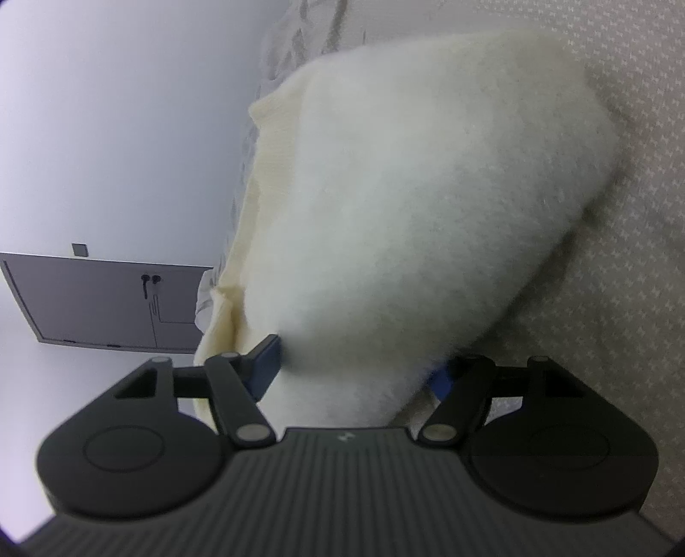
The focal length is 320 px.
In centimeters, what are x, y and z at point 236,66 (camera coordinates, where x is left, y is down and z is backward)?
(39.8, -73.0, -94.8)

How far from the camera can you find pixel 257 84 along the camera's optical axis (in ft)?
3.365

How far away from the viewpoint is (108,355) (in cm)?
178.0

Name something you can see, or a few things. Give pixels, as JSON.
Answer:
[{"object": "bedspread", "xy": [621, 300]}]

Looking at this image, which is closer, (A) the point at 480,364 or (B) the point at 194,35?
(A) the point at 480,364

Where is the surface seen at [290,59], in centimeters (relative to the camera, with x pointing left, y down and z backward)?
(9.1, -34.2, -44.0)

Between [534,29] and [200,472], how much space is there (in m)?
0.209

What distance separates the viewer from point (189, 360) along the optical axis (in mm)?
2064

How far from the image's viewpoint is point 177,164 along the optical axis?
1157 millimetres

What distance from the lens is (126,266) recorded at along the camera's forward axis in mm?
1423

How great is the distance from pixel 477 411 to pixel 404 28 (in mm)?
267

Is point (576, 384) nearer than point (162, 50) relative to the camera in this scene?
Yes

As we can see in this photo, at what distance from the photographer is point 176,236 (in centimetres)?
141.6

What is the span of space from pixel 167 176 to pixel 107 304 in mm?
1001

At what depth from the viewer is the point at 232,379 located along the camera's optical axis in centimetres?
8.0

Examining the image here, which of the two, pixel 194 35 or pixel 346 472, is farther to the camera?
pixel 194 35

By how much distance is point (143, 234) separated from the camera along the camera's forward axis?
1335 millimetres
